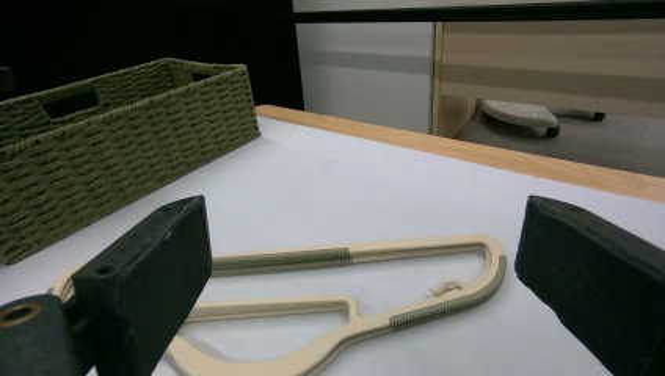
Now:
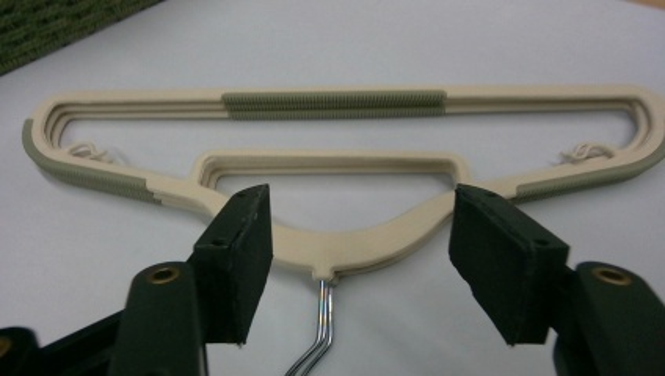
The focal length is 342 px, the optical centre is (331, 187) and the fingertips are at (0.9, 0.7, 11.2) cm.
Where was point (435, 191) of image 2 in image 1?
[338, 325]
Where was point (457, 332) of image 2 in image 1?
out of view
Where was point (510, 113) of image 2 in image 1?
[399, 259]
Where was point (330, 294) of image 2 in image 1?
out of view
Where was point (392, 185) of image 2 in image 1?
[306, 322]
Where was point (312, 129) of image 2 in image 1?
[256, 281]
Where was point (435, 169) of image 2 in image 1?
[338, 308]
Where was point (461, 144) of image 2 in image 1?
[362, 286]
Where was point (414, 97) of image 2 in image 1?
[328, 254]
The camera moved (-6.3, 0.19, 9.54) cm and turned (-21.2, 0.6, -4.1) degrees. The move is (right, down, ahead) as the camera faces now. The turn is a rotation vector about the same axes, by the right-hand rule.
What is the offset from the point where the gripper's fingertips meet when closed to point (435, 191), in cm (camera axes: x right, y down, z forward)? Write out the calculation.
In image 1: (338, 325)
Lens distortion: small
Corrected for the turn = (338, 325) rotated by (21.2, -0.6, 4.1) degrees = (329, 192)
Disparity in x = 329 − 435 = -106 px
Pixels from centre = 329 − 331 = -2 px
Depth = (focal length × move right − pixels from centre × move ahead) ÷ disparity = (342 × (-6.3) − (-2) × 9.54) ÷ (-106) = (-2154.6 − (-19.08)) ÷ (-106) = -2135.52 ÷ (-106) = 20.1 cm
Right of the camera = (x − centre x) × depth ÷ focal length = (435 − 331) × 20.1 ÷ 342 = 6.1 cm
Down from the camera = (y − centre y) × depth ÷ focal length = (191 − 187) × 20.1 ÷ 342 = 0.2 cm
From the fingertips = (right, down, depth) − fingertips = (6.1, 0.2, 20.1) − (0.9, 0.7, 11.2) = (5.2, -0.5, 8.9) cm
Between the fingers? no
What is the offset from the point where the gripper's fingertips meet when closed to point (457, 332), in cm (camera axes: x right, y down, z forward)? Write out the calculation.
In image 1: out of view, so can't triangulate
Depth ≈ 15.1 cm
Right of the camera = (x − centre x) × depth ÷ focal length = (457 − 331) × 15.1 ÷ 342 = 5.6 cm
Down from the camera = (y − centre y) × depth ÷ focal length = (332 − 187) × 15.1 ÷ 342 = 6.4 cm
From the fingertips = (right, down, depth) − fingertips = (5.6, 6.4, 15.1) − (0.9, 0.7, 11.2) = (4.7, 5.7, 3.9) cm
Between the fingers? no
